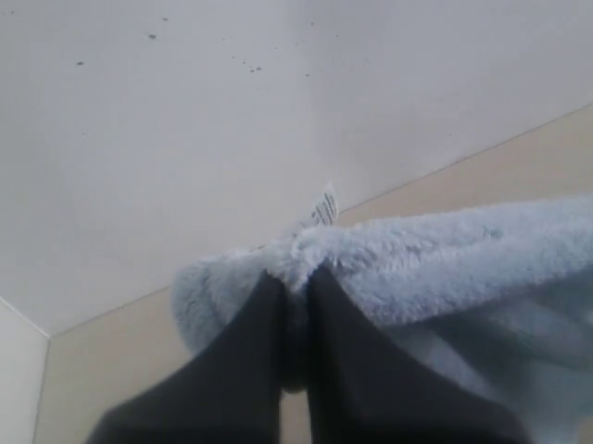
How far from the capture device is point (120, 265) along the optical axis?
30.80 inches

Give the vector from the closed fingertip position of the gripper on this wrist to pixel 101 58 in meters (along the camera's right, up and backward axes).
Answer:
(-0.242, 0.210, -0.453)

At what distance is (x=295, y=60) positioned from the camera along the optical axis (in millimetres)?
638

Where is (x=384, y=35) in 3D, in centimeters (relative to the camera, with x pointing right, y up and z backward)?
(12.7, 23.5, -64.8)

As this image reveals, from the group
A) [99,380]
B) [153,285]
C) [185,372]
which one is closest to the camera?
[185,372]

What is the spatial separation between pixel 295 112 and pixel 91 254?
1.327ft

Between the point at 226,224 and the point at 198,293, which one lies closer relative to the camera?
the point at 198,293

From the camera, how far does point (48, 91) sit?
57.8 centimetres

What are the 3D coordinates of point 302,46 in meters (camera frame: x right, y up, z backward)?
(0.011, 0.213, -0.629)

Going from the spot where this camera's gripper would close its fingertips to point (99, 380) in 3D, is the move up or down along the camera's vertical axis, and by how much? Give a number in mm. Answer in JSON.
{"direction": "down", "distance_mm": 256}

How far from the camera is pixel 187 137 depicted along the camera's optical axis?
667 mm

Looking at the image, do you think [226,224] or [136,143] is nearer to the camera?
[136,143]

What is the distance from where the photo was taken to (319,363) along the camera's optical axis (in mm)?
87

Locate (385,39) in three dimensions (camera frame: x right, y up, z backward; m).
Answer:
(0.130, 0.231, -0.652)

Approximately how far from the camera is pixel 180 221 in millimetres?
758

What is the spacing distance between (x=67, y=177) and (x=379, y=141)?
48.3cm

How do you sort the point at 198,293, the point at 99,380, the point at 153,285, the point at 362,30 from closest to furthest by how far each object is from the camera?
the point at 198,293
the point at 362,30
the point at 99,380
the point at 153,285

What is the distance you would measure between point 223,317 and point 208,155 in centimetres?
57.3

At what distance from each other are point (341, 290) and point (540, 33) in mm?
768

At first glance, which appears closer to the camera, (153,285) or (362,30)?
(362,30)

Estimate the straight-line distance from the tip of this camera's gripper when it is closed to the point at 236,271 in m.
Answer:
0.033

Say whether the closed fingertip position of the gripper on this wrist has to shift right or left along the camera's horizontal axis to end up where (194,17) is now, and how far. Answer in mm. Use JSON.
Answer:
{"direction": "left", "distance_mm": 127}

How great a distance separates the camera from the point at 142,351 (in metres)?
0.752

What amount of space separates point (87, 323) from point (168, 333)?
184 millimetres

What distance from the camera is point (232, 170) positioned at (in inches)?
28.44

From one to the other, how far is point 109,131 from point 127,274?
28.0 centimetres

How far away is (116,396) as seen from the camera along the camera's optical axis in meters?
0.706
